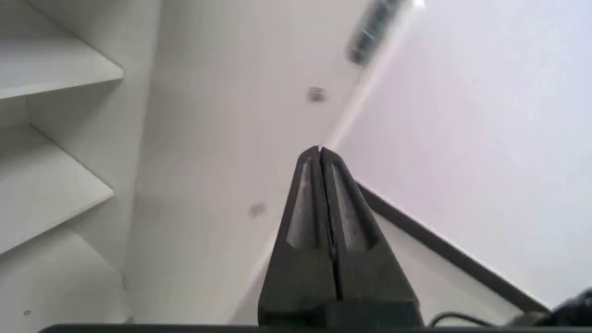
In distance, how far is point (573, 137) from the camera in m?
0.67

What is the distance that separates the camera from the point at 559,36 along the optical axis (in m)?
0.61

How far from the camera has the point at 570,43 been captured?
0.61 meters
